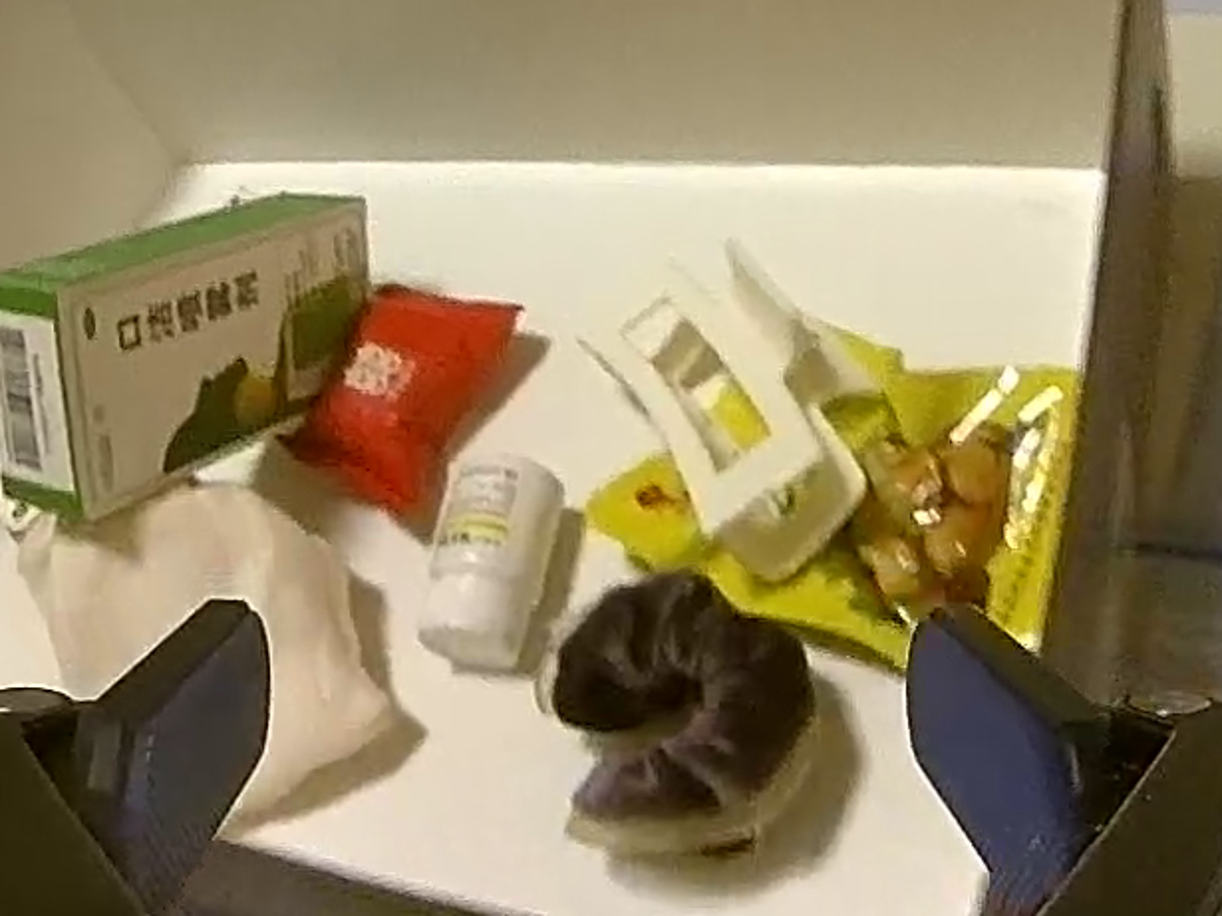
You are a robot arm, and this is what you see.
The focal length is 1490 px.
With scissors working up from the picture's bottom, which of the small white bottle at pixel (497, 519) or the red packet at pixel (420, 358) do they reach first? The small white bottle.
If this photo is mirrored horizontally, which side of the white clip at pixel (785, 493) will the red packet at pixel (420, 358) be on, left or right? Right.
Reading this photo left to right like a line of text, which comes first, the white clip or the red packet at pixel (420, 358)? The red packet.
